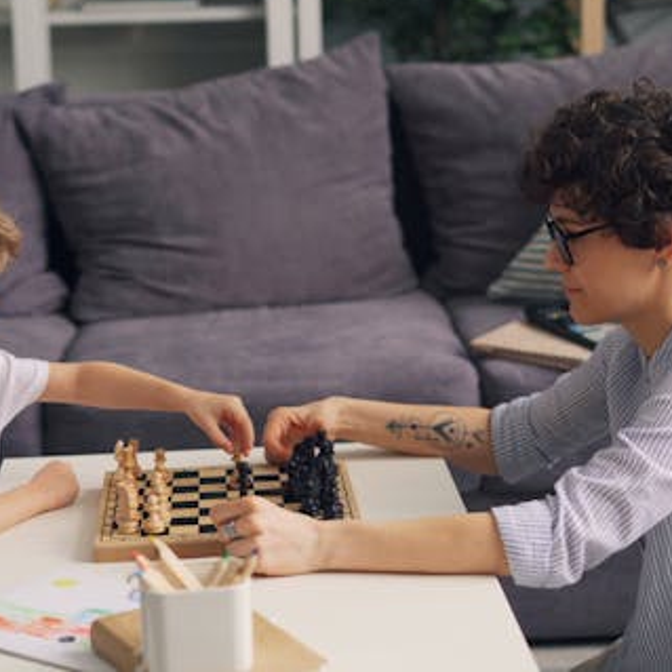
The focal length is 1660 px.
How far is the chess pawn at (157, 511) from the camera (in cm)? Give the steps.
Endpoints: (157, 494), (152, 534)
Physical span: about 3.9 cm
Span in the image = sqrt((157 - 152)^2 + (534 - 494)^2) = 40 px
Distance = focal length * physical span / span in the image = 1660 * 3.9 / 40 = 161.8 cm
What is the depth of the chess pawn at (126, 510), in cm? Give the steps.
Endpoints: (127, 480), (128, 535)
Physical span: about 5.2 cm
Span in the image = sqrt((128 - 127)^2 + (535 - 480)^2) = 55 px
Distance = focal length * physical span / span in the image = 1660 * 5.2 / 55 = 156.9 cm
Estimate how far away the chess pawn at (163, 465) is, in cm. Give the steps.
Endpoints: (157, 449), (166, 486)
Physical span: about 3.9 cm
Span in the image = sqrt((166 - 157)^2 + (486 - 449)^2) = 38 px
Distance = focal length * physical span / span in the image = 1660 * 3.9 / 38 = 170.4 cm
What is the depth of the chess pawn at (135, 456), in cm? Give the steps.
Endpoints: (133, 439), (137, 479)
Physical span: about 4.1 cm
Span in the image = sqrt((137 - 133)^2 + (479 - 439)^2) = 40 px
Distance = focal length * physical span / span in the image = 1660 * 4.1 / 40 = 170.1 cm
